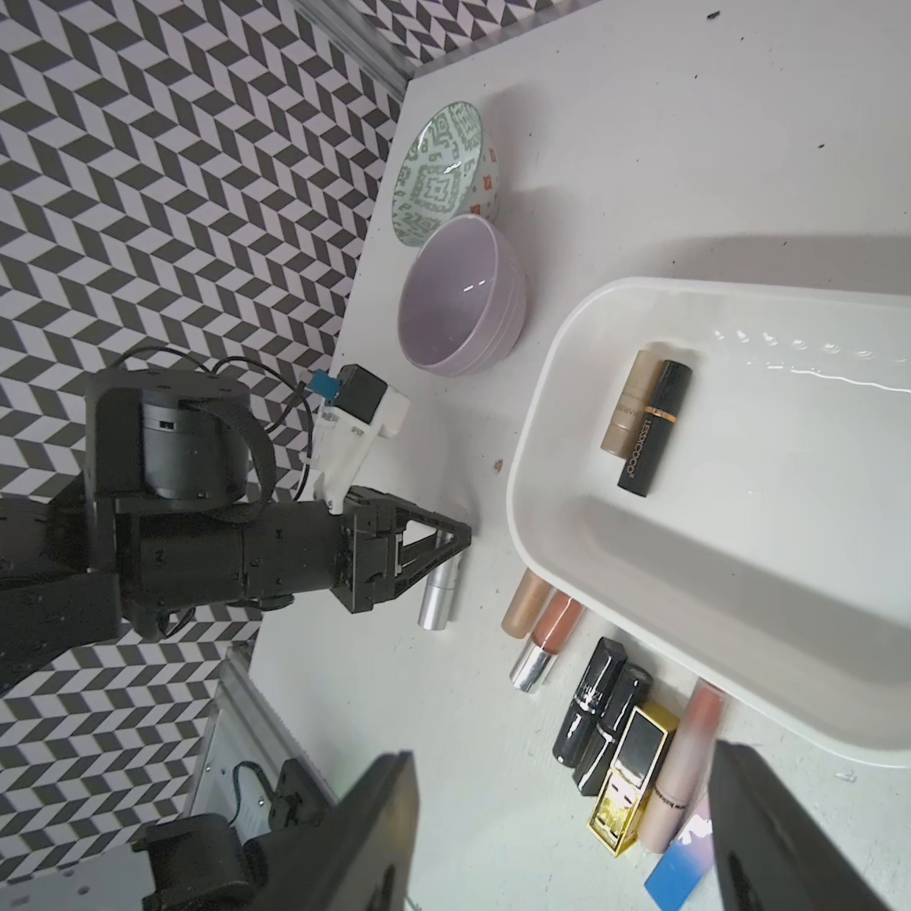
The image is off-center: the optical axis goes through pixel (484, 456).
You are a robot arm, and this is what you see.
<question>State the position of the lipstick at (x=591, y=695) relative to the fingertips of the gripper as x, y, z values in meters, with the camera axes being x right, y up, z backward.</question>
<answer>(0.036, -0.072, -0.210)</answer>
